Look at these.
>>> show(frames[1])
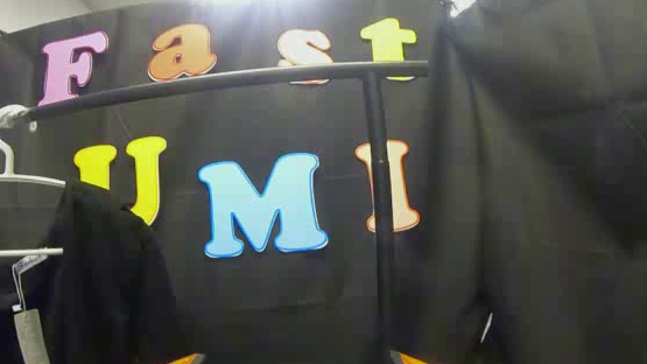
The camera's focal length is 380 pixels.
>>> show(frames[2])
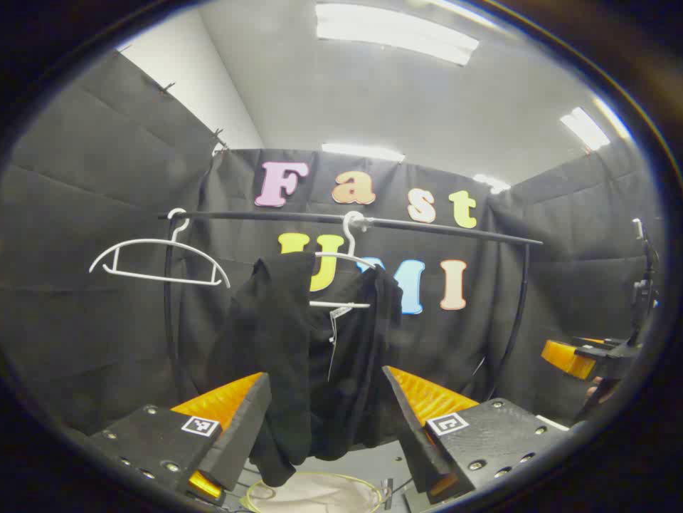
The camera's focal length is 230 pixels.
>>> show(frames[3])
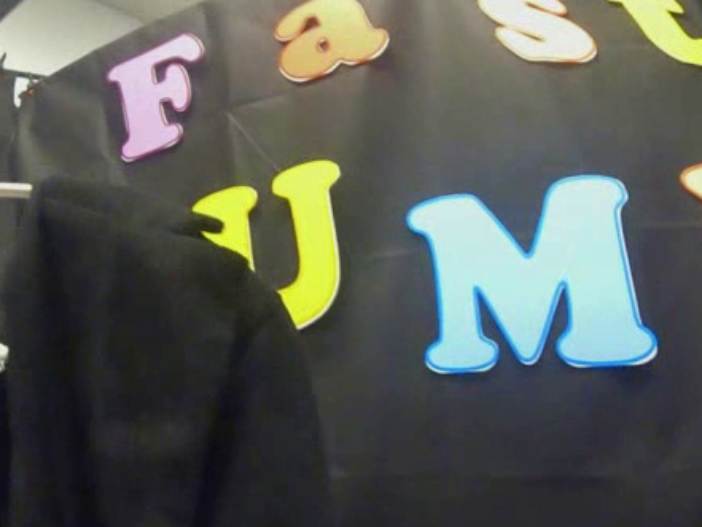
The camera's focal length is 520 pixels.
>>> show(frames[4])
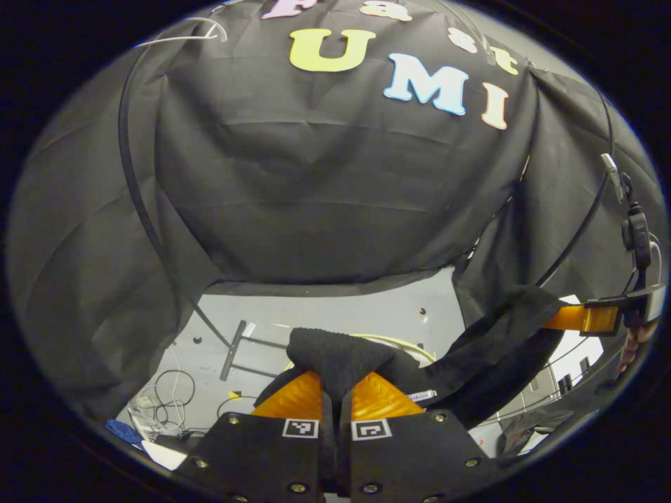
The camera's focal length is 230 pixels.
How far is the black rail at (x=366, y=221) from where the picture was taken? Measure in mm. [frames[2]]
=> approximately 425 millimetres
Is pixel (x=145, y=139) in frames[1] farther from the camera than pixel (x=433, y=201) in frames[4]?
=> yes
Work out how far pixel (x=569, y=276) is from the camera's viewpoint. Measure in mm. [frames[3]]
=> approximately 692 millimetres
